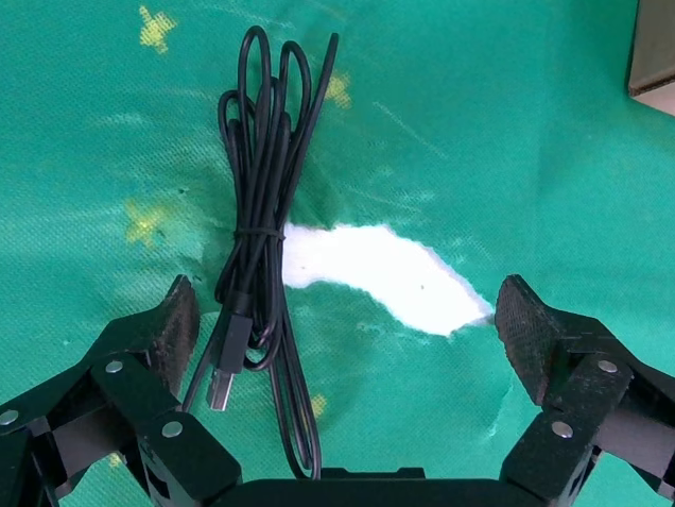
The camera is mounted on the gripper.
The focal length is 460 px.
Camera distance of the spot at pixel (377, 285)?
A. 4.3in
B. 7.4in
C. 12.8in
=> B
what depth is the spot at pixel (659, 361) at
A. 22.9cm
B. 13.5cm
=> A
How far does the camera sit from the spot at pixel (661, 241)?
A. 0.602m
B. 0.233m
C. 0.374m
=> B
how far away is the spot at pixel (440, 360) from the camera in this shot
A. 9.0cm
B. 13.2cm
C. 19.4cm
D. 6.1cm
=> C
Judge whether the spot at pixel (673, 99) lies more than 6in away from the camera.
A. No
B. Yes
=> B
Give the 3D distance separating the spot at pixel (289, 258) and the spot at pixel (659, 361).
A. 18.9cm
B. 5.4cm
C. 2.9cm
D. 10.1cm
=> A
